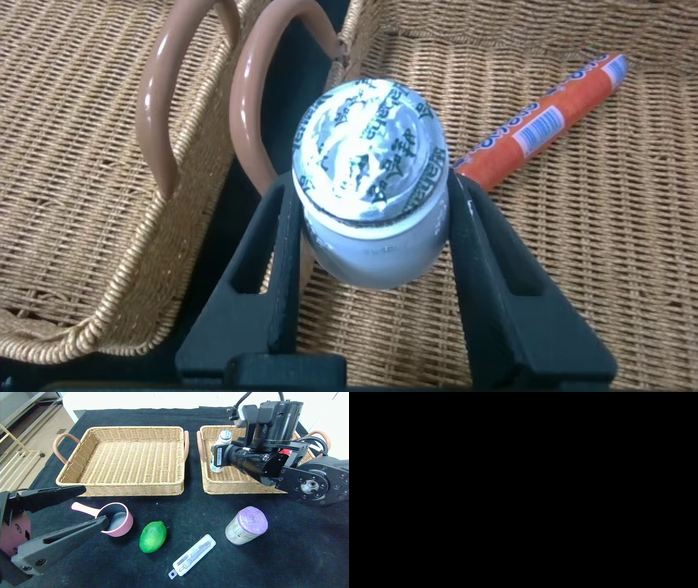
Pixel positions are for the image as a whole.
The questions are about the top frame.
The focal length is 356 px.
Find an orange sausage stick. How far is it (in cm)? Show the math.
Pixel: (545, 109)
Opposite edges: (532, 103), (557, 135)
Size in pixels = √((557 − 532)² + (135 − 103)²) = 41 px
Physical size ≈ 2.8 cm
Depth = focal length × physical size ÷ size in pixels = 356 × 2.8 ÷ 41 = 24.3 cm
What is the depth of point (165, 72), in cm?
15.1
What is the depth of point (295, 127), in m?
0.286
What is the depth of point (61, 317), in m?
0.229
